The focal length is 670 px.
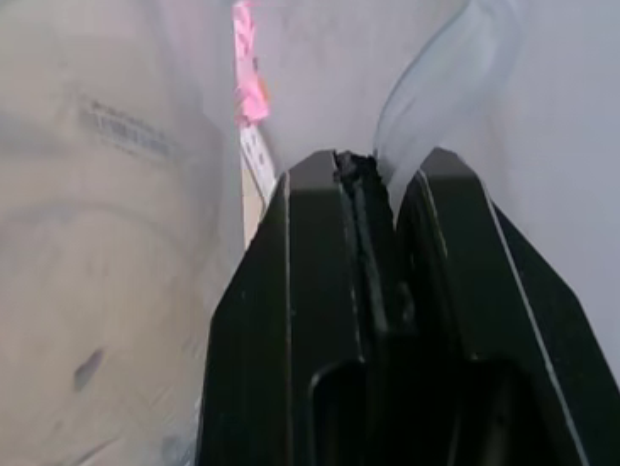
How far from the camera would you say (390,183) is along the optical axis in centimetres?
7.4

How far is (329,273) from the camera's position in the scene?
0.064 meters

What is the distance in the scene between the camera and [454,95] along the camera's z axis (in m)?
0.072

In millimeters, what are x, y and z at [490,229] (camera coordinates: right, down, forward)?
(18, 0, 68)

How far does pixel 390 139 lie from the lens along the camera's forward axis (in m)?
0.075

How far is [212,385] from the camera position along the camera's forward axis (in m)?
0.062

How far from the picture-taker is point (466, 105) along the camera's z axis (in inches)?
2.85

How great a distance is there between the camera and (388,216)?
0.072 metres

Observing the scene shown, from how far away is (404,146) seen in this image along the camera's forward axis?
7.3 centimetres

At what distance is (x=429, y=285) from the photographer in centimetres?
6.4
